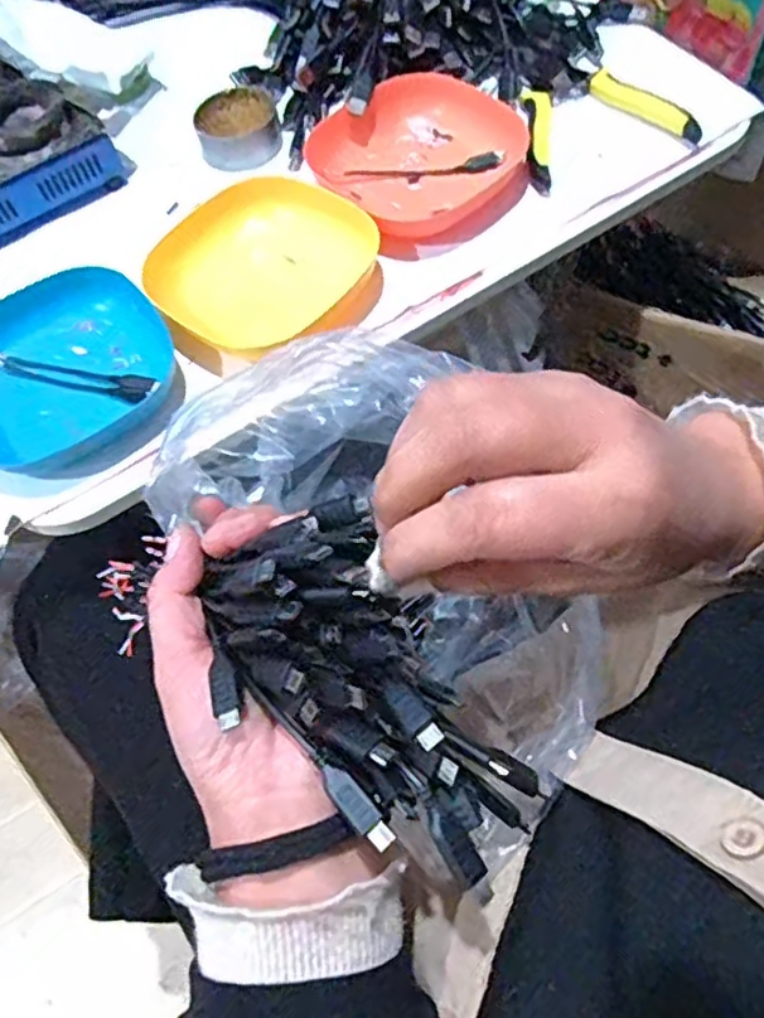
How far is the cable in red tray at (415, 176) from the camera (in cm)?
54.6
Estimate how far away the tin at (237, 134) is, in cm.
58.2
